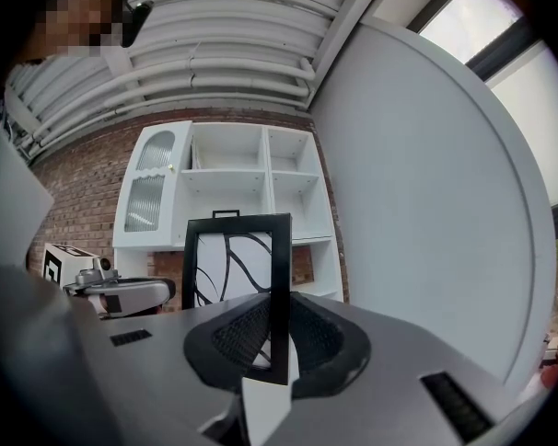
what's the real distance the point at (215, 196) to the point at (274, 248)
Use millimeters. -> approx. 774 millimeters
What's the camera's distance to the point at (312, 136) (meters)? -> approx. 0.783 meters
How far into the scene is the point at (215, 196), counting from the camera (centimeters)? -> approx. 77.5 centimeters
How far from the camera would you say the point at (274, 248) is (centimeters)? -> approx. 12.2 centimeters
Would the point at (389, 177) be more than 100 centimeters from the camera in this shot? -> no
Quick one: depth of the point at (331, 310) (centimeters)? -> approx. 7.5 centimeters
